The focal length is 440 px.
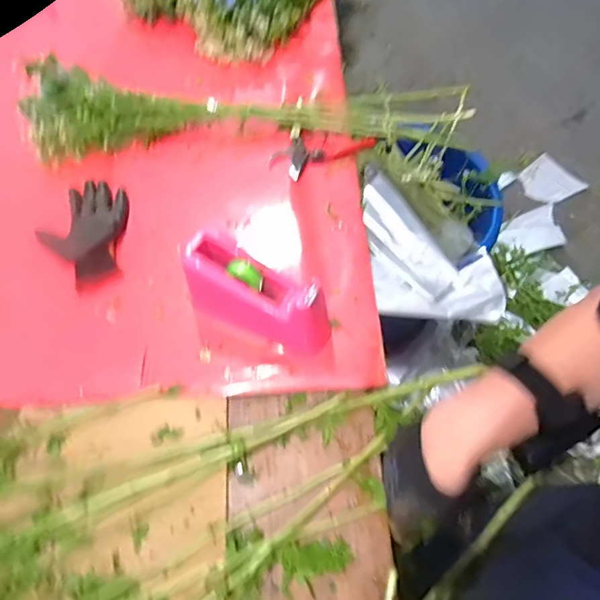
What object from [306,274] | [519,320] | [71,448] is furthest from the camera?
[519,320]

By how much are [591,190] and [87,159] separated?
75.08 inches

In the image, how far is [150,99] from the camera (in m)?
0.790

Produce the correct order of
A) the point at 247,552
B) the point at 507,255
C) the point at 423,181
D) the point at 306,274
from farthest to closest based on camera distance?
the point at 507,255, the point at 423,181, the point at 306,274, the point at 247,552

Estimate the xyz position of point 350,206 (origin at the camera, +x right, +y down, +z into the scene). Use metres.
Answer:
(0.084, -0.156, 0.738)

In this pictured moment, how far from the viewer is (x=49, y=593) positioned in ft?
1.583

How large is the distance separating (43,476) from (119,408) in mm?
113

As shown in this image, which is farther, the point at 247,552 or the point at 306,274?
the point at 306,274

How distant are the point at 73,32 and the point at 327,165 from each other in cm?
69.9

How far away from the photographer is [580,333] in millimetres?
327

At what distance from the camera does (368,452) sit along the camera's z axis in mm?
541

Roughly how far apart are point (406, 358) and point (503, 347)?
1.111 ft

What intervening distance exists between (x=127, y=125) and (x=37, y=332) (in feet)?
1.307

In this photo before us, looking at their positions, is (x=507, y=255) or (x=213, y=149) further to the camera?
(x=507, y=255)

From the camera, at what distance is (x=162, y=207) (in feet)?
2.406

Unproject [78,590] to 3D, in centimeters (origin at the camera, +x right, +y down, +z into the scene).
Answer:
(-23.8, 31.3, 47.7)

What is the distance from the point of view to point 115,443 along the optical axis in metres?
0.553

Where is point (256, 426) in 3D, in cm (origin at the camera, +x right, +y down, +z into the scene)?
(-5.3, 15.6, 54.8)

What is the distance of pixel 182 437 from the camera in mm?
554

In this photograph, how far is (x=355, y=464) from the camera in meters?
0.531

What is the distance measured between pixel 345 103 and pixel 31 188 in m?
0.589

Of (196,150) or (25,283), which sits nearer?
(25,283)

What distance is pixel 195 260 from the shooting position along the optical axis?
0.559 meters
